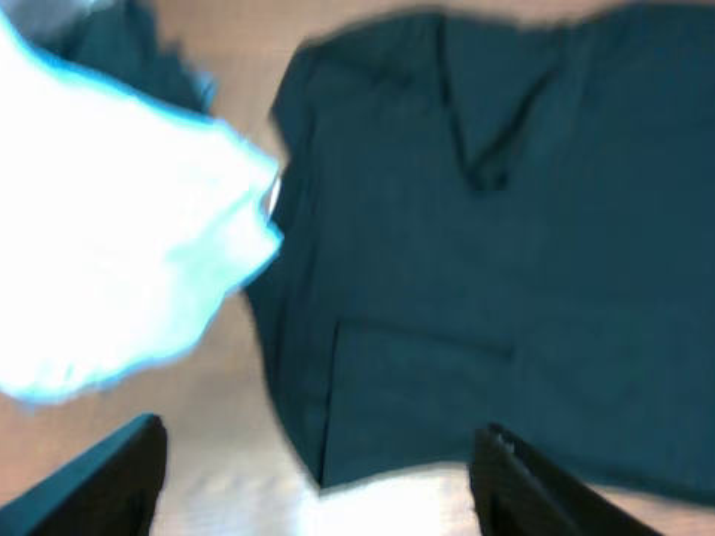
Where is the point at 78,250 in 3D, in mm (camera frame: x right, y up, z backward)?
(-165, 10, -273)

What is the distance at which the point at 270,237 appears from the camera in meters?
0.332

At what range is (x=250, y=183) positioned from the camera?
1.033 ft

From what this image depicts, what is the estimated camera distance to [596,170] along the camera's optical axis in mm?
449

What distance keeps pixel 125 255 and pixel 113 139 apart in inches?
2.67

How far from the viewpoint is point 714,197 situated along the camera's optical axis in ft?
1.511

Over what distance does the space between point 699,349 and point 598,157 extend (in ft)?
0.648

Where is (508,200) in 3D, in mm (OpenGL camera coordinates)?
(133, 60, -441)

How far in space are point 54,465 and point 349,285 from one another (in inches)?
11.86

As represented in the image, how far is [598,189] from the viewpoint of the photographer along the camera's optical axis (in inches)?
17.69

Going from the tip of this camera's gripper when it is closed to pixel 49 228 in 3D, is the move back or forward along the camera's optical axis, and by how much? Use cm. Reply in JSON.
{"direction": "forward", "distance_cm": 17.3}

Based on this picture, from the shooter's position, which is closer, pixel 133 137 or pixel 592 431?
pixel 133 137

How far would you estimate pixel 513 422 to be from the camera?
1.444 ft

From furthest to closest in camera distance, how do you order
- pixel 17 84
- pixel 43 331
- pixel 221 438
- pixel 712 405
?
pixel 712 405
pixel 221 438
pixel 43 331
pixel 17 84

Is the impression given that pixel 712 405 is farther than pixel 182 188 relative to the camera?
Yes

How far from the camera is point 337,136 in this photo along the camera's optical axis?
427 mm

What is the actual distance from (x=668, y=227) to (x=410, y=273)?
9.42 inches

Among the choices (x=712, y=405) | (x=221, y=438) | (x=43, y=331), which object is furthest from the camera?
(x=712, y=405)

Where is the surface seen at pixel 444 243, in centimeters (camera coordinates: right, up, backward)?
(7.6, 2.2, -43.5)

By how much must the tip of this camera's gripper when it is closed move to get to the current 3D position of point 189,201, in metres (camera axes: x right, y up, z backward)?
(-0.096, 0.075, -0.197)

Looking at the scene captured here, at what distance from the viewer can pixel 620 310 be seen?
1.480 feet

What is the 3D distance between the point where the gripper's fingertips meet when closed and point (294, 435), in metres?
0.348

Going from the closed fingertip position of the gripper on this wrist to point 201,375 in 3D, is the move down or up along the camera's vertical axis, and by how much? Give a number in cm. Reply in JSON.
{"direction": "down", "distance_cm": 6.0}

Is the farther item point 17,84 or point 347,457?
point 347,457

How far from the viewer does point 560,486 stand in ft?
0.226

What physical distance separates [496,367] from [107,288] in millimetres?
325

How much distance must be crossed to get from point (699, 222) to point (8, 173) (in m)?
0.543
